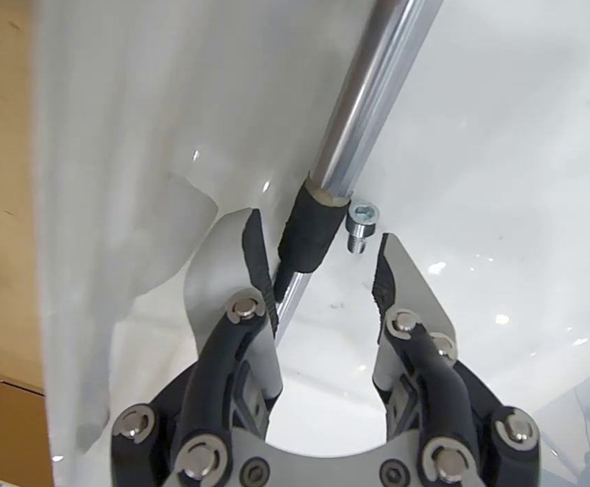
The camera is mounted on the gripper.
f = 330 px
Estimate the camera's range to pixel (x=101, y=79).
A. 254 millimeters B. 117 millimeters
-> B. 117 millimeters
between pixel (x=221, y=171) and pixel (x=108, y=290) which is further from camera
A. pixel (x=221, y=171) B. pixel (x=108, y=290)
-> B. pixel (x=108, y=290)
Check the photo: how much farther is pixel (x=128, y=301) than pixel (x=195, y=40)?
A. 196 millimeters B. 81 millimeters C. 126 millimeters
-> B. 81 millimeters
